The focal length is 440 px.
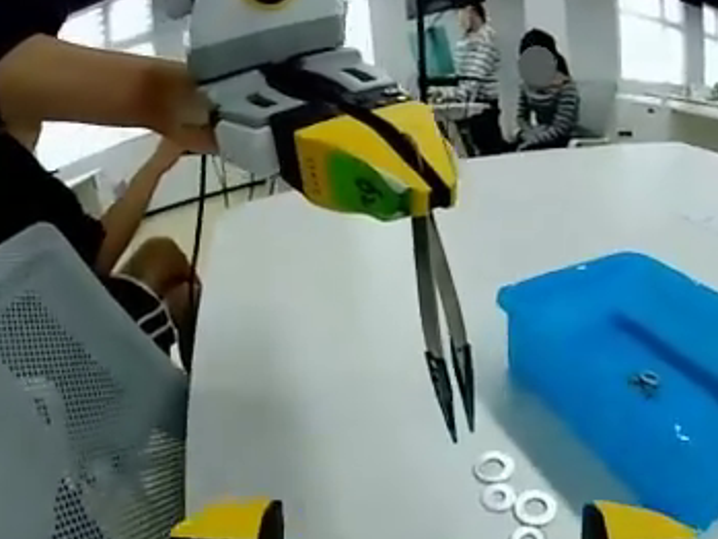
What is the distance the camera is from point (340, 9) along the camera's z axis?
192 millimetres

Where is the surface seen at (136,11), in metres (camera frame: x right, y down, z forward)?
(-2.449, -2.716, 3.549)

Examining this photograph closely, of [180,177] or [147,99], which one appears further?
[180,177]

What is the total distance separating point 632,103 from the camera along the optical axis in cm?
283.7

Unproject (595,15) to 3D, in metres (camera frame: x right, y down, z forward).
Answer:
(2.214, -2.664, 3.368)

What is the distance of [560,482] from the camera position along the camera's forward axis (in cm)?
16.7

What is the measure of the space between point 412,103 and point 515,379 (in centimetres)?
17.1

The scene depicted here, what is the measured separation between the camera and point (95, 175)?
346.0 centimetres

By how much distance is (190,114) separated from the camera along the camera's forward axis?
0.221 meters

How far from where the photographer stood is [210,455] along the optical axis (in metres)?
0.224

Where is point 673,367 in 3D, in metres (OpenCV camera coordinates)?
(0.193, 0.058, 0.212)

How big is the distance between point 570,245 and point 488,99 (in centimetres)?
229.6

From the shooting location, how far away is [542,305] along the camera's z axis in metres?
0.244

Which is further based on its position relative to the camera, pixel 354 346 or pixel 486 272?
pixel 486 272

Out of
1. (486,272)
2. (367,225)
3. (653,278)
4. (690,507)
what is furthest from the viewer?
(367,225)

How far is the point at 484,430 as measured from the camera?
0.684 feet

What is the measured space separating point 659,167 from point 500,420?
2.450 ft

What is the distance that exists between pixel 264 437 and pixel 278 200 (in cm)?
55.4

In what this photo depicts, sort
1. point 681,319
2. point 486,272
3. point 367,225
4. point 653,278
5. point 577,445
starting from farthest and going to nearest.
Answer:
1. point 367,225
2. point 486,272
3. point 653,278
4. point 681,319
5. point 577,445

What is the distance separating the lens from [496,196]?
586 mm

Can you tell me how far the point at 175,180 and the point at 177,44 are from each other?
143.0 centimetres

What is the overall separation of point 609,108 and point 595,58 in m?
2.044

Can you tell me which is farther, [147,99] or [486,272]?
[486,272]
